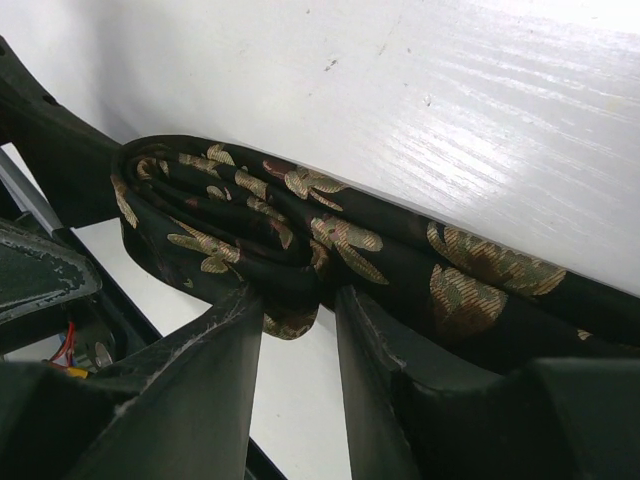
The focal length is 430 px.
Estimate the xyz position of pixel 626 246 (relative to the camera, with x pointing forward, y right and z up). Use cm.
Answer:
(9.8, 6.9, -0.1)

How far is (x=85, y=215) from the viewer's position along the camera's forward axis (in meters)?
0.224

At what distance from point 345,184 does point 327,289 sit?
3.6 cm

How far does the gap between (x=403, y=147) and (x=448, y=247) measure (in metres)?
0.033

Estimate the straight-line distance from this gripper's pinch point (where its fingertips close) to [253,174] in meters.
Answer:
0.050

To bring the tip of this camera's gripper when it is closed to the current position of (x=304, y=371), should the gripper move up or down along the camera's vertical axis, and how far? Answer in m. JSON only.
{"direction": "down", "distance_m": 0.040}

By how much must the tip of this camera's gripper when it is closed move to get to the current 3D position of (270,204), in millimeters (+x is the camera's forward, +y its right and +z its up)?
(9, -11, 31)

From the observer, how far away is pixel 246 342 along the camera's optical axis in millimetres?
116

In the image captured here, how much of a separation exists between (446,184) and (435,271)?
0.025 meters

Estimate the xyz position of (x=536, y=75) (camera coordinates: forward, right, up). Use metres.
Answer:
(0.101, 0.050, 0.038)

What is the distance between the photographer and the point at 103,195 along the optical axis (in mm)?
216

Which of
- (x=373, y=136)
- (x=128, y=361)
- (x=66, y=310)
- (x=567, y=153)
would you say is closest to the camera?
(x=128, y=361)

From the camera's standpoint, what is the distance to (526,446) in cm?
3.4

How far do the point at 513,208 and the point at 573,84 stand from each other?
3.1 cm

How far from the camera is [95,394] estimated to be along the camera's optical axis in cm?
4.0

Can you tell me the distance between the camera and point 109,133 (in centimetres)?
25.5

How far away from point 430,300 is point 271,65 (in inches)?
3.91

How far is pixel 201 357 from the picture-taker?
0.080 metres

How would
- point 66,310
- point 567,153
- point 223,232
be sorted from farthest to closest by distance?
point 66,310
point 223,232
point 567,153

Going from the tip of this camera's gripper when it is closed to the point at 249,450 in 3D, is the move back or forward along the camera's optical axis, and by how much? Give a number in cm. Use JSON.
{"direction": "forward", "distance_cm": 9.4}

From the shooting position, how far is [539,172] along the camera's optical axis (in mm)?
106

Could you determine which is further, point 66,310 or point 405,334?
point 66,310

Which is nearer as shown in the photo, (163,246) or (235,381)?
(235,381)

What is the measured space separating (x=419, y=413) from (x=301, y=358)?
0.140 meters

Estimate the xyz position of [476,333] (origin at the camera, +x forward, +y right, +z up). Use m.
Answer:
(0.112, 0.040, -0.024)

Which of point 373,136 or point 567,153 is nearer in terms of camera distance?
point 567,153

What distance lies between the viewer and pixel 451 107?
116 millimetres
